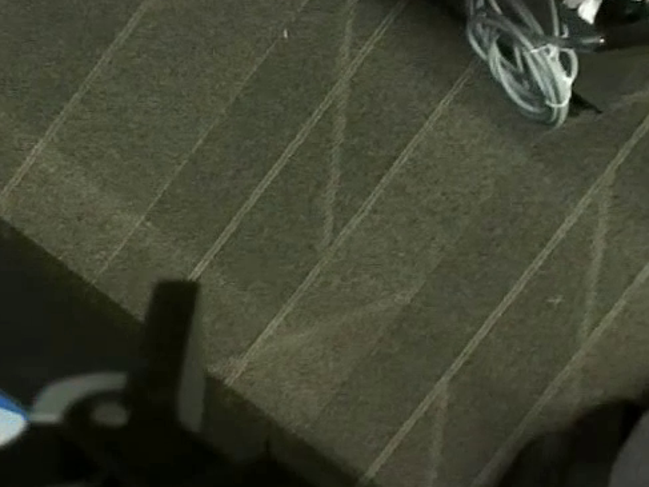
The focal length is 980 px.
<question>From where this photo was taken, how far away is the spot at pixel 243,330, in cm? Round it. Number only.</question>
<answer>114</answer>
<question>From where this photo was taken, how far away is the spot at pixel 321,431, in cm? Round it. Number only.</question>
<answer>116</answer>
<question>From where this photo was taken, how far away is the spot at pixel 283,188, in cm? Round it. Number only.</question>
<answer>111</answer>
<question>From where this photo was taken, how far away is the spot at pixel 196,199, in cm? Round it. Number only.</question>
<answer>111</answer>
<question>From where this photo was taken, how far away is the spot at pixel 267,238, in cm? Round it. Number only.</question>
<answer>112</answer>
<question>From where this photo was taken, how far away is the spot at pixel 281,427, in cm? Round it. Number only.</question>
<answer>115</answer>
